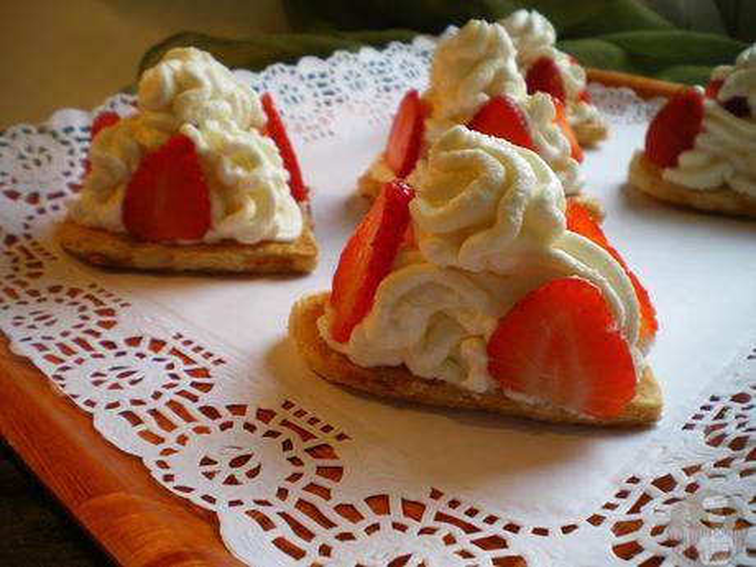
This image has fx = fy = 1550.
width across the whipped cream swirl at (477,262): 0.057 meters
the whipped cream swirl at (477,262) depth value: 0.295 meters
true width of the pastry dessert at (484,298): 0.062 meters
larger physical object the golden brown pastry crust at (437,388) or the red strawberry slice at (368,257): the golden brown pastry crust
